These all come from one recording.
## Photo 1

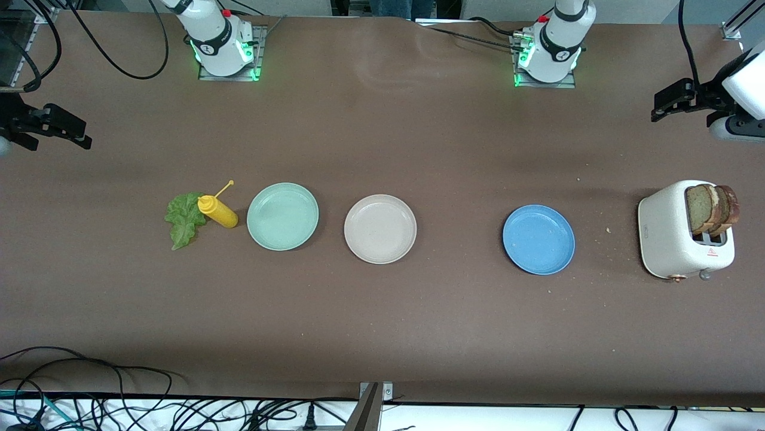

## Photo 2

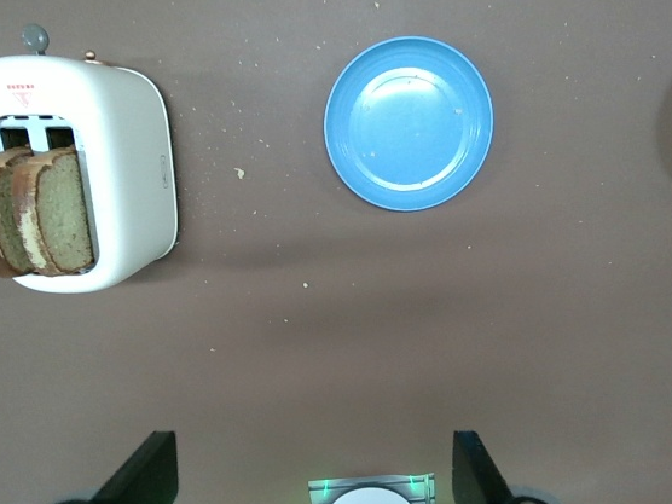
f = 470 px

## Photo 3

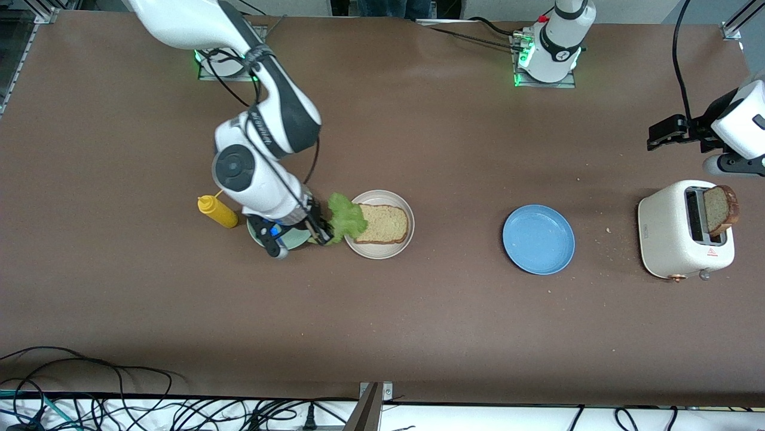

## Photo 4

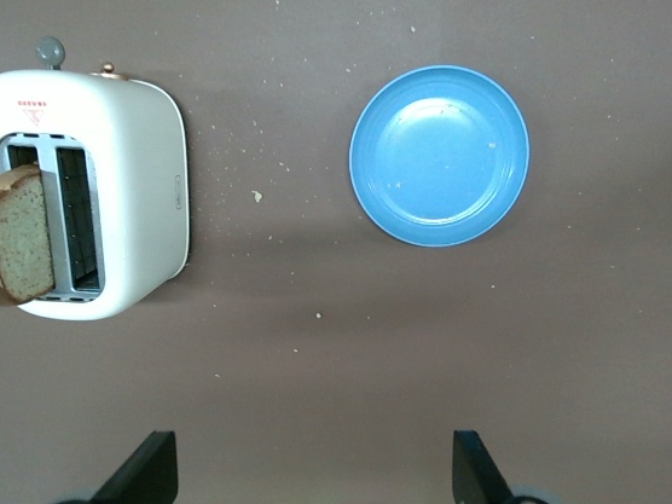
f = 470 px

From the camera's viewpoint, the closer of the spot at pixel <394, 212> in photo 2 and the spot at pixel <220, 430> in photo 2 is the spot at pixel <394, 212> in photo 2.
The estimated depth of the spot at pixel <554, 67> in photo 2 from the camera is 55.3 centimetres.
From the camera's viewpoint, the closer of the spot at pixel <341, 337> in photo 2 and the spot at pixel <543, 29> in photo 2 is the spot at pixel <543, 29> in photo 2.
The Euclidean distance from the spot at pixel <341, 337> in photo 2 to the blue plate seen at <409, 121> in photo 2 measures 30.0 centimetres.
